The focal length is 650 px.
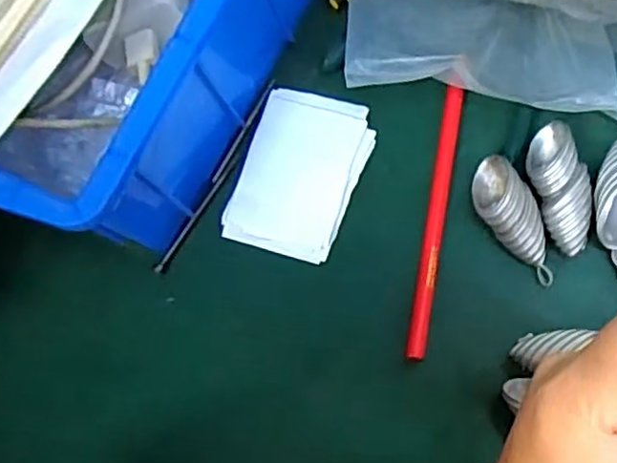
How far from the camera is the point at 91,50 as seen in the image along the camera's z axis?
30.8cm

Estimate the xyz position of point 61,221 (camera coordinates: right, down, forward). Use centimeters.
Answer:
(-9.2, -0.1, 28.3)

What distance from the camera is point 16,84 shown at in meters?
0.289

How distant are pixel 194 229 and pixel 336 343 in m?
0.096

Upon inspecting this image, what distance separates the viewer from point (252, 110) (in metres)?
0.372

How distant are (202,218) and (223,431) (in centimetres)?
11.1

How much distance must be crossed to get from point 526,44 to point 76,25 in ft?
0.679

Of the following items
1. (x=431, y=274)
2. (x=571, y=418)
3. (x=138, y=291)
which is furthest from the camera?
(x=138, y=291)

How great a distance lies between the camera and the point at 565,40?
338 mm

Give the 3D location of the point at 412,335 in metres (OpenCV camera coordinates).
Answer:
(0.052, 0.051, 0.313)

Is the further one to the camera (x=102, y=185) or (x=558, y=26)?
(x=558, y=26)

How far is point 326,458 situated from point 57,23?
220 millimetres

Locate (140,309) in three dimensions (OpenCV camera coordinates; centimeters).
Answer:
(-8.2, 4.2, 35.5)

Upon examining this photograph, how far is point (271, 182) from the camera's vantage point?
0.358m

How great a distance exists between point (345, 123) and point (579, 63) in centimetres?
12.7

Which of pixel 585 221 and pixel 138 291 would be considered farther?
pixel 138 291

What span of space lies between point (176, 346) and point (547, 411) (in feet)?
0.731

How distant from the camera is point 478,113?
34.9 cm

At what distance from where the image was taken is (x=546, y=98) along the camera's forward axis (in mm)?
327

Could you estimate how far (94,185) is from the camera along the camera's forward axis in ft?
0.942

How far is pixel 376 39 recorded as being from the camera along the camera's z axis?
0.331 metres

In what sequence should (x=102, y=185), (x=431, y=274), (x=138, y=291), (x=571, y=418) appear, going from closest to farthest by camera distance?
(x=571, y=418) < (x=102, y=185) < (x=431, y=274) < (x=138, y=291)

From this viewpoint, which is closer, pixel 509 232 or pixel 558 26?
pixel 509 232
